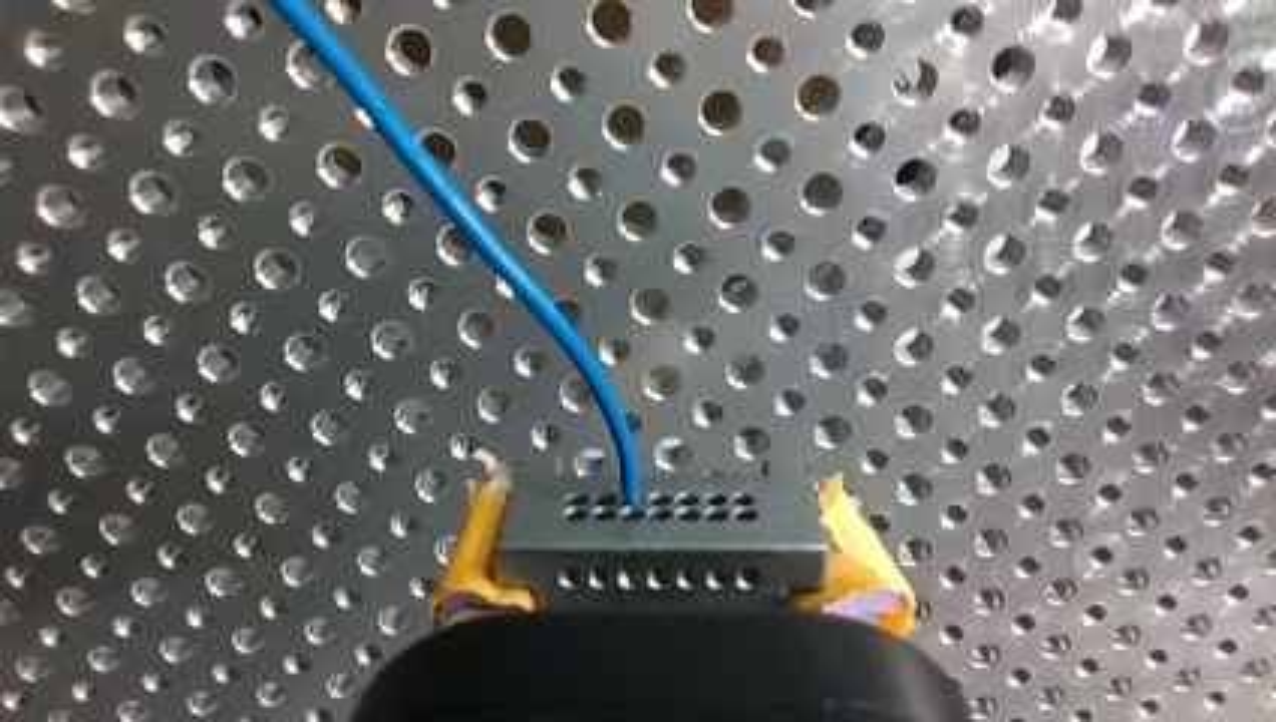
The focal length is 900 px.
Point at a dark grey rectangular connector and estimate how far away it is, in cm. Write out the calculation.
Location: (720, 546)
Edges: (501, 535), (826, 549)
Size in pixels = sqrt((826 - 501)^2 + (549 - 535)^2) = 325 px
Real size: about 4.1 cm
Distance = focal length * real size / size in pixels = 900 * 4.1 / 325 = 11.4 cm
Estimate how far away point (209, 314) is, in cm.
20.4
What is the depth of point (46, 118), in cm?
18.4
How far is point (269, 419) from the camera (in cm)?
21.6
